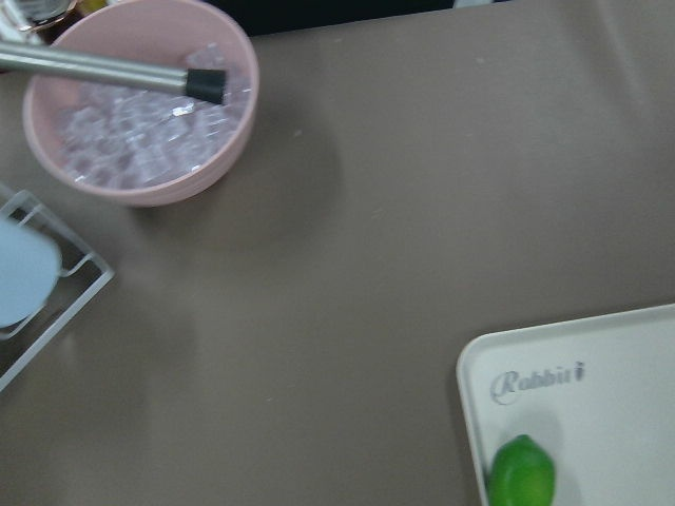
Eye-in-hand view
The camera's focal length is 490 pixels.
Q1. How far is the pink ice bowl near [142, 99] to the point at [45, 381]?
A1. About 27.1 centimetres.

Q2. Find the depth of the pink ice bowl near [142, 99].
A2. About 45.3 centimetres.

Q3. How far is the point at [370, 449] from me, looking through this camera?
A3. About 42.2 centimetres.

Q4. depth from camera for the point at [15, 150]
A4. About 51.1 centimetres.

Q5. Is it the point at [660, 44] or the point at [474, 358] that's farther from the camera?
A5. The point at [660, 44].

Q6. What's the length of the vector from the point at [474, 358] to the point at [382, 41]?
A6. About 35.9 centimetres.

Q7. Report the depth value at the point at [45, 381].
A7. About 44.0 centimetres.

Q8. So which is further, the point at [382, 41] or the point at [509, 449]?
A8. The point at [382, 41].

